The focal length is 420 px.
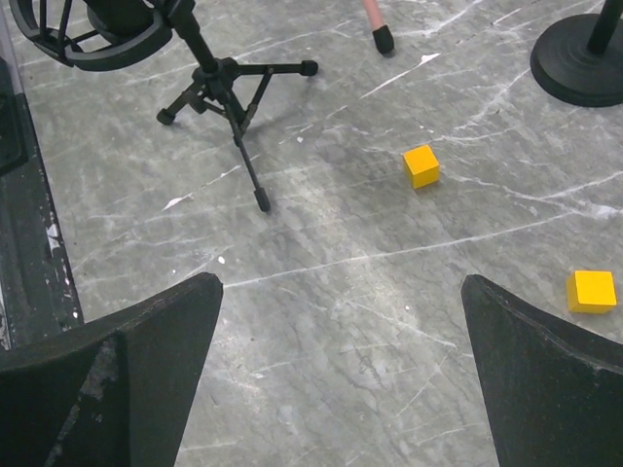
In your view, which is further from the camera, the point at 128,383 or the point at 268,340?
the point at 268,340

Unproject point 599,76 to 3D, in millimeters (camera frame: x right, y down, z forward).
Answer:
(266, -146, 362)

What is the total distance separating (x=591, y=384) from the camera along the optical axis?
6.4 centimetres

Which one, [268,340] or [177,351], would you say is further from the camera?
[268,340]

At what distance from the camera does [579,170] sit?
1.135ft

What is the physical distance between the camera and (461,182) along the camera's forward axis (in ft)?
1.208

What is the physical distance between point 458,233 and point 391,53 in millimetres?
224

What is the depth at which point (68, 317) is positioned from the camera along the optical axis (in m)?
0.406

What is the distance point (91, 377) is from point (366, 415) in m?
0.262

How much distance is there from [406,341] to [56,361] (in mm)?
280

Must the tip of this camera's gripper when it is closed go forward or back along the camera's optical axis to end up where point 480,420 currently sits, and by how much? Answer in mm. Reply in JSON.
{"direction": "forward", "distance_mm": 139}

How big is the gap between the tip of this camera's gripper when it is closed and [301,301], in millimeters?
214

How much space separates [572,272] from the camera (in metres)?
0.293

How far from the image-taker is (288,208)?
1.313 ft

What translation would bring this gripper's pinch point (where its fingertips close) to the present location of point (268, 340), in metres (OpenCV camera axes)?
(-0.044, 0.069, 0.203)

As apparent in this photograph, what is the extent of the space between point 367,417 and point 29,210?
1.335 ft

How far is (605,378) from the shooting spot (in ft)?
0.199

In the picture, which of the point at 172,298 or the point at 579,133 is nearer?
the point at 172,298

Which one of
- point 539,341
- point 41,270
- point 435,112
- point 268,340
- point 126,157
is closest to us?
point 539,341

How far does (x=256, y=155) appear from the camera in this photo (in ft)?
1.429

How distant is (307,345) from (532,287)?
0.607 feet

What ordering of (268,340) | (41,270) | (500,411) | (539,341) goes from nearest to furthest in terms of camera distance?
(539,341), (500,411), (268,340), (41,270)

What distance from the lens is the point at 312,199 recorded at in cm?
39.7

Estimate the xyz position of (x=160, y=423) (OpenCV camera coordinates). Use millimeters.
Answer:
(-38, 48, 112)

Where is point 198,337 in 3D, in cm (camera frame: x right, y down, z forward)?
(-3.5, 3.2, 13.6)

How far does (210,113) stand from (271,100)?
69 mm

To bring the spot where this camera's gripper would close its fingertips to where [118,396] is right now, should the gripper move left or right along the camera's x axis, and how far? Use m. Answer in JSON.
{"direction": "left", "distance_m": 0.050}
